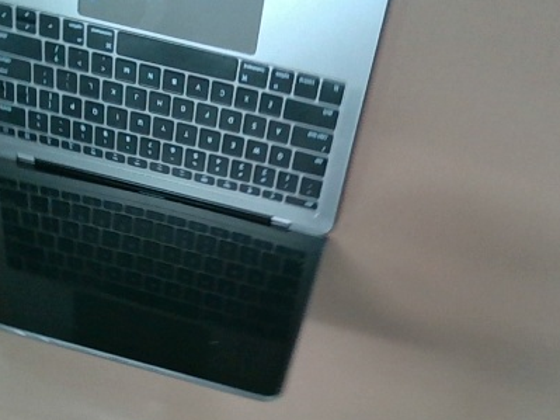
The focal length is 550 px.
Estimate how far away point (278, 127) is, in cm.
41.5
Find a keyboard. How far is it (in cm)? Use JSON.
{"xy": [107, 93], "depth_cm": 42.0}
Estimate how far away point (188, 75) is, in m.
0.407
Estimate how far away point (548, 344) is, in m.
0.467
